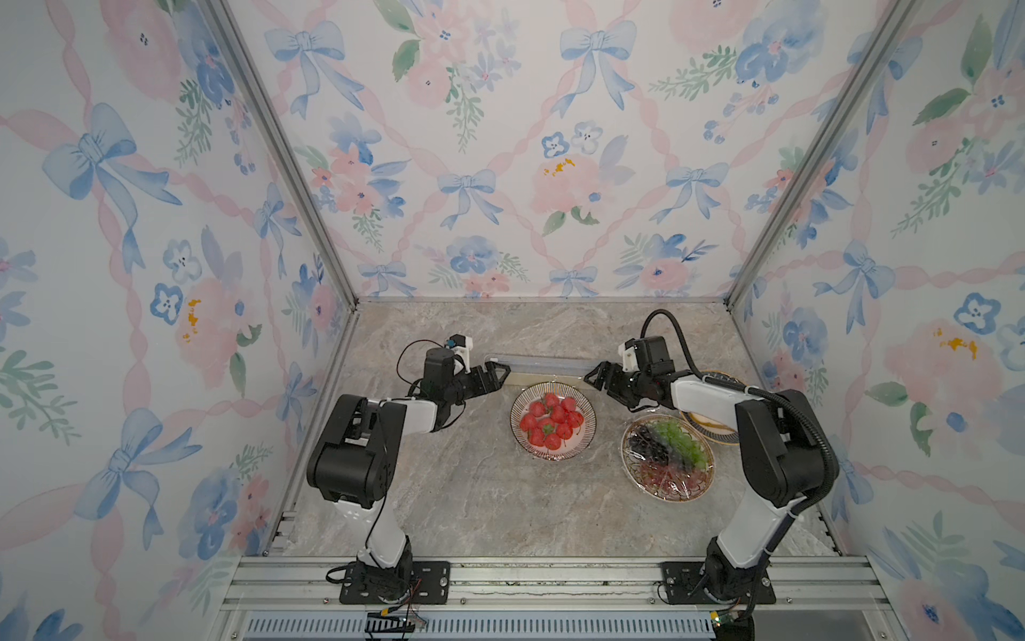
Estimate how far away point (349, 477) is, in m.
0.49
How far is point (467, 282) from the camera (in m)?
1.22
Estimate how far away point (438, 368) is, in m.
0.77
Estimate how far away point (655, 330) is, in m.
1.17
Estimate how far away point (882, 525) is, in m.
0.75
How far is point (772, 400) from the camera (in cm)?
52.8
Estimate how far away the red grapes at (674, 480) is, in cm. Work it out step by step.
Opposite edges: (638, 476), (710, 485)
Real size ~ 15.3 cm
Apparent size = sqrt((710 - 638)**2 + (485 - 476)**2) = 73 px
Focal length ~ 400 px
Distance from the camera = focal length * real size / apparent size = 400 * 15.3 / 73 = 83.8 cm
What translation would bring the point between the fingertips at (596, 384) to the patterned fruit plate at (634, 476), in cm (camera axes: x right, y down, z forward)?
5.7, 18.5, -12.6
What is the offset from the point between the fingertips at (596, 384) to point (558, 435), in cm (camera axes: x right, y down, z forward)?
-10.2, 10.9, -6.9
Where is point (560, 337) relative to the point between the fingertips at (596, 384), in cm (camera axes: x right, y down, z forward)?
-7.3, -11.8, 16.0
